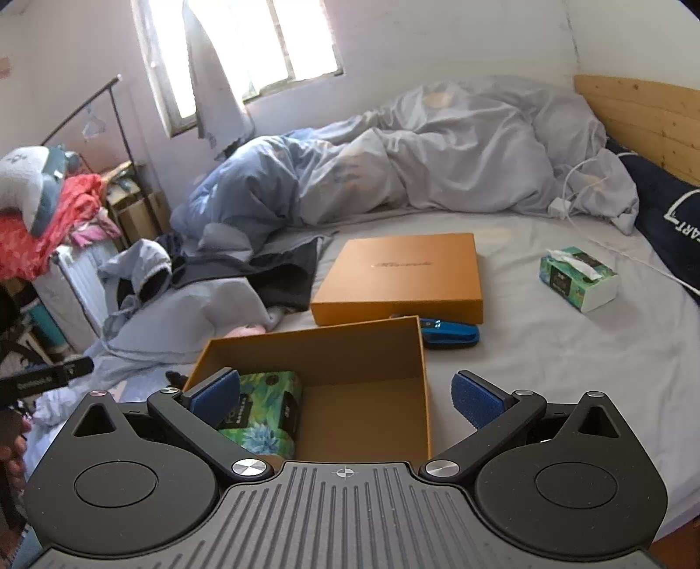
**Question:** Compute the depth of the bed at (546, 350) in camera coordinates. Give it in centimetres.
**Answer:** 39.1 centimetres

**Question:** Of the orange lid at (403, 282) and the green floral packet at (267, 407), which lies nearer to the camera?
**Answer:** the green floral packet

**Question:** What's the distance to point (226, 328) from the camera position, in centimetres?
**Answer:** 59.5 centimetres

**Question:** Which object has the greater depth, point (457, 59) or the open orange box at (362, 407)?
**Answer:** point (457, 59)

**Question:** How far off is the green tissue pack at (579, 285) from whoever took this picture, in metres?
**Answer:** 0.409 metres

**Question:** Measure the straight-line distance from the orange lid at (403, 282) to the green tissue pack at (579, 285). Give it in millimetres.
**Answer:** 290 millimetres

